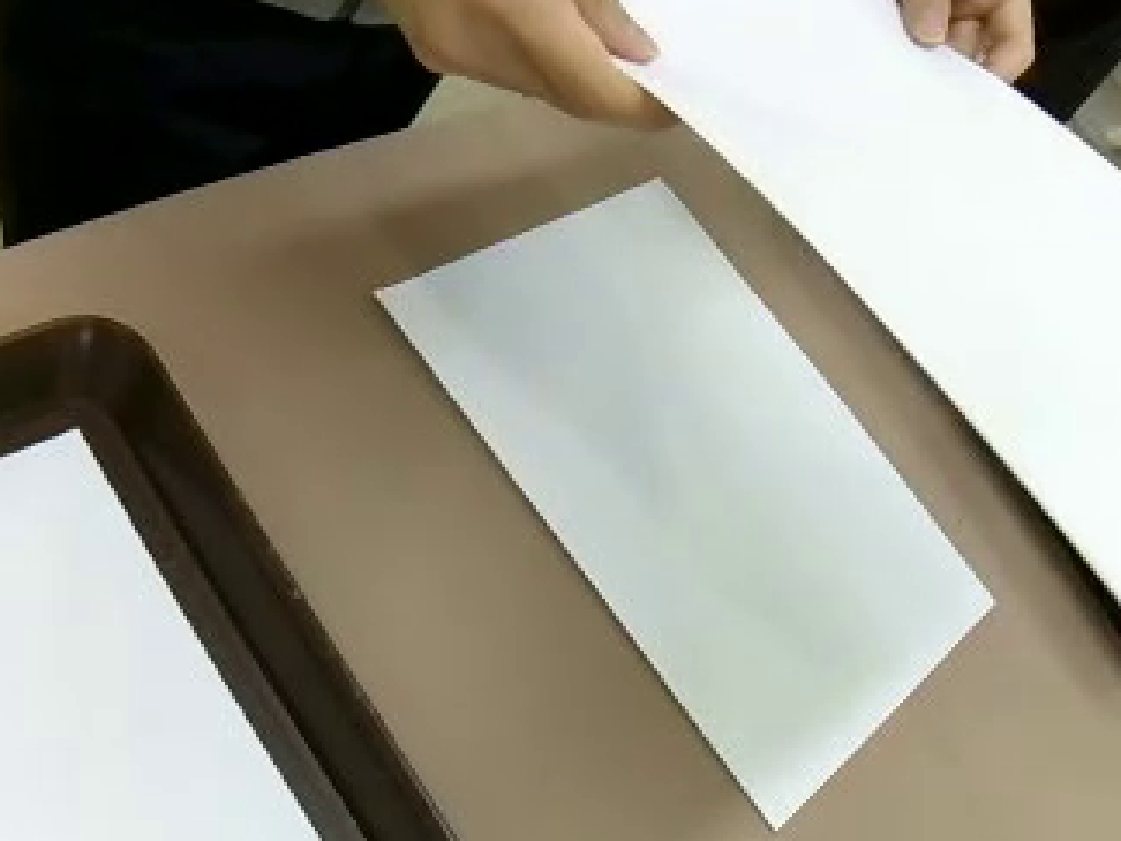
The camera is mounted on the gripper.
Give the depth of the white rectangular sheet at [717, 493] relative to the camera. Give it in m. Maybe 0.582 metres.
Estimate the physical length of the white rectangular sheet at [717, 493] from the picture. Give it in m. I'd guess 0.291 metres.
